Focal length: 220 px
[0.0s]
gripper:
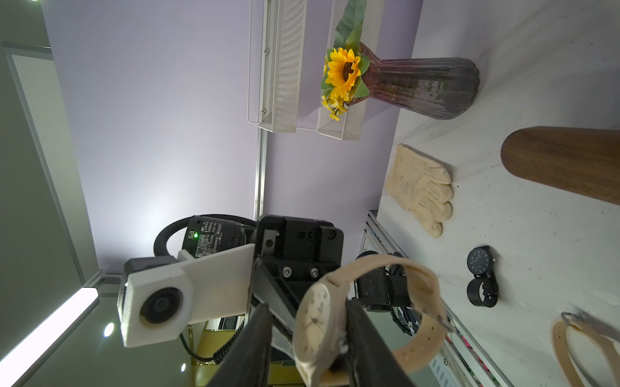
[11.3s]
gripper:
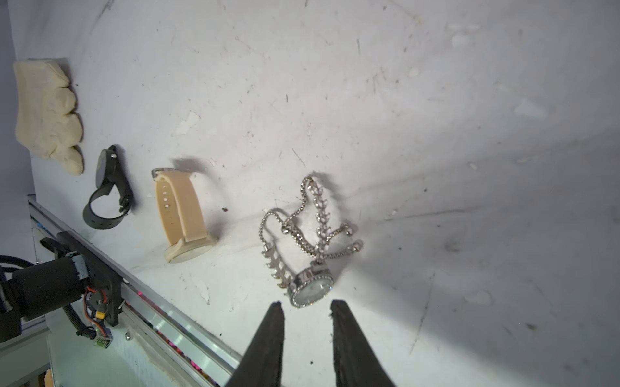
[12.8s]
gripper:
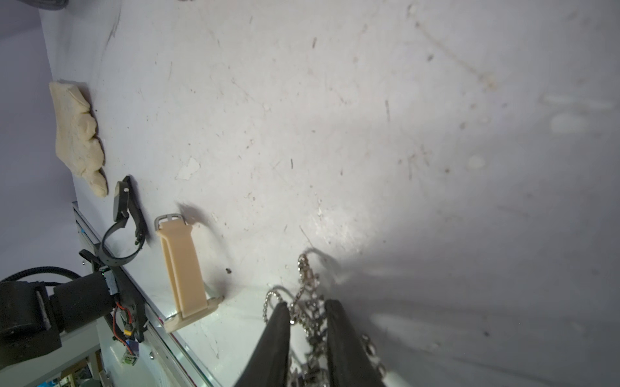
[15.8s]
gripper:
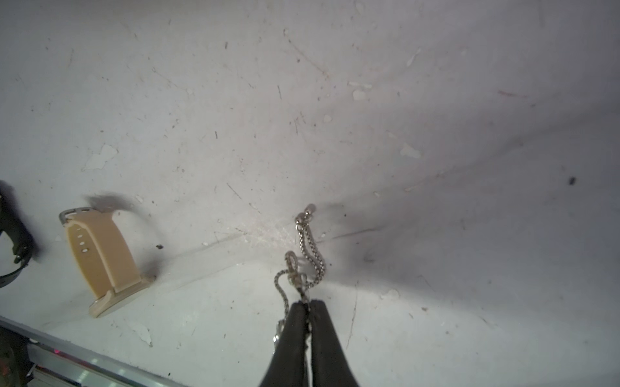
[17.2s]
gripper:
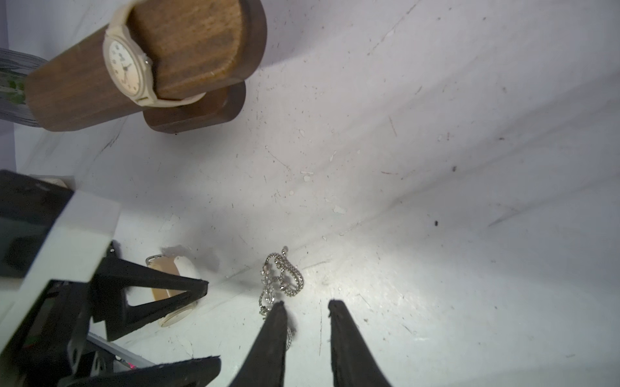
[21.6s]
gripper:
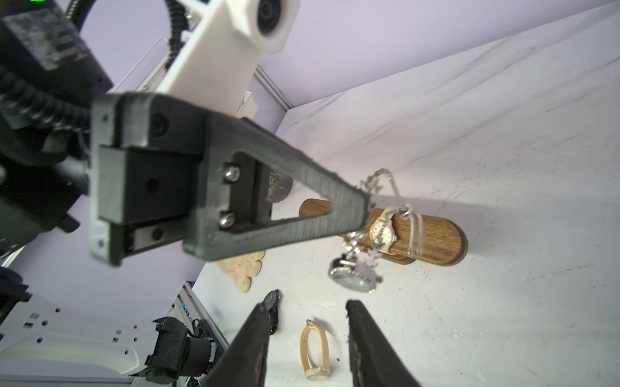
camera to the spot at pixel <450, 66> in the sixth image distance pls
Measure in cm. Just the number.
46.3

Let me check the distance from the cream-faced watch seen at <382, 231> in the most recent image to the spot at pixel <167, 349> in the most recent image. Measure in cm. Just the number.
43.4

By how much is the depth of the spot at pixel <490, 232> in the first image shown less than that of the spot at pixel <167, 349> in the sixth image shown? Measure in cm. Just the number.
5.4

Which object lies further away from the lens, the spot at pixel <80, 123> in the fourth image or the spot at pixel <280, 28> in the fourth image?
spot at pixel <80, 123> in the fourth image

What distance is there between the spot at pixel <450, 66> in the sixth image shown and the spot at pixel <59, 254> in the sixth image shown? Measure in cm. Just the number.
99.4

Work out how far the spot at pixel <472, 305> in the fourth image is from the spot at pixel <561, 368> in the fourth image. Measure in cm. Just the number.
4.8

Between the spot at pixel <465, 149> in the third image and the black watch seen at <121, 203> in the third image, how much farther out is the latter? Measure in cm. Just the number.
15.0

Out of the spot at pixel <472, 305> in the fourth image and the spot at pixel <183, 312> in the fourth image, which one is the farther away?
spot at pixel <183, 312> in the fourth image

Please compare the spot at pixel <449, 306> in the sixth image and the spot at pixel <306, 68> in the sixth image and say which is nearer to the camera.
spot at pixel <449, 306> in the sixth image

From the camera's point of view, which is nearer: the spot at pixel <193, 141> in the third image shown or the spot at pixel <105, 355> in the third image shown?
spot at pixel <193, 141> in the third image shown

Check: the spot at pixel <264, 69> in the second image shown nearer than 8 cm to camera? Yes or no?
no

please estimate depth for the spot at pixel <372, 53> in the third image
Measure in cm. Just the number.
7.2

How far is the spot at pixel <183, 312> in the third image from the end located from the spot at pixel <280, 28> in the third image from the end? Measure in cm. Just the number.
18.7

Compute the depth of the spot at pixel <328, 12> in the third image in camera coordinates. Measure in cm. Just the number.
7.8

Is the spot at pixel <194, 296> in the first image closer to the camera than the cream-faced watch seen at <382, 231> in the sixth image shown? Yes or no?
yes

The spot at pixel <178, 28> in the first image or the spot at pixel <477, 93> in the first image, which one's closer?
spot at pixel <477, 93> in the first image

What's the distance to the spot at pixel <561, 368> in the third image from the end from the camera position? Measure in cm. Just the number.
11.1

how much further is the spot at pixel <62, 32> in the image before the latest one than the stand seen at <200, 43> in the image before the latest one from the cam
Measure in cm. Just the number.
23.0

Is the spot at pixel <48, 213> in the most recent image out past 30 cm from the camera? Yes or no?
no

